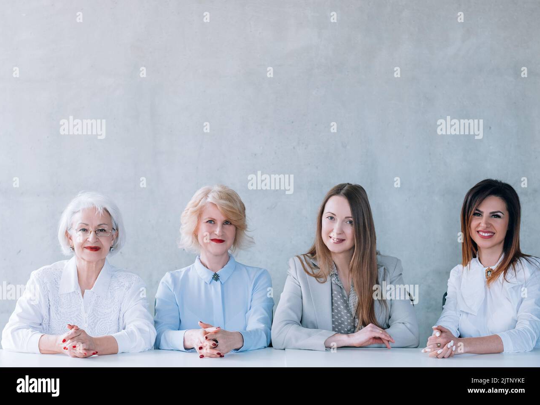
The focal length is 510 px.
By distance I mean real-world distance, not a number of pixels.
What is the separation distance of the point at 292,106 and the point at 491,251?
5.38ft

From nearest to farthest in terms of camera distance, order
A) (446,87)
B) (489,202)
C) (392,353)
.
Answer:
(392,353)
(489,202)
(446,87)

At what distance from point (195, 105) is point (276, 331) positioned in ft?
6.01

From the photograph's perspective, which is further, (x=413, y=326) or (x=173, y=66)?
(x=173, y=66)

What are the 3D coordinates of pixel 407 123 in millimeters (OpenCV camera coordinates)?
(977, -559, 3653)

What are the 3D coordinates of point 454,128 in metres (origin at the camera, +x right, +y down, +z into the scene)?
(1.31, -0.52, 3.65)

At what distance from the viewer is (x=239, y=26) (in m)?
3.68

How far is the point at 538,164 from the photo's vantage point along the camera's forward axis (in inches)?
144

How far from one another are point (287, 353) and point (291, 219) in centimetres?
145

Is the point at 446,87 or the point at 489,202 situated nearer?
the point at 489,202

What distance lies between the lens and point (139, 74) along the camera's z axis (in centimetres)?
368

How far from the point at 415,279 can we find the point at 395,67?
1.52 meters

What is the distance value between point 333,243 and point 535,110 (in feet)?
6.61

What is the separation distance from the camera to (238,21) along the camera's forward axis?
12.1 ft

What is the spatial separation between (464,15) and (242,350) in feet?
9.33

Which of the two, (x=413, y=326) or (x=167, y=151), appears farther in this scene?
(x=167, y=151)

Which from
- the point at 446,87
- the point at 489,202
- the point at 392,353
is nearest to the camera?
the point at 392,353

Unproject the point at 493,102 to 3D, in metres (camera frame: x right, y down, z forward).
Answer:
(1.59, -0.71, 3.66)

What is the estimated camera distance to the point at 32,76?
3.70 m

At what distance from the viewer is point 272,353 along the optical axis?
7.75 ft

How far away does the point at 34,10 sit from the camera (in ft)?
12.2

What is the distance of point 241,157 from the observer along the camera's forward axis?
144 inches

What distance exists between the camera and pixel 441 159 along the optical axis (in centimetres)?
366
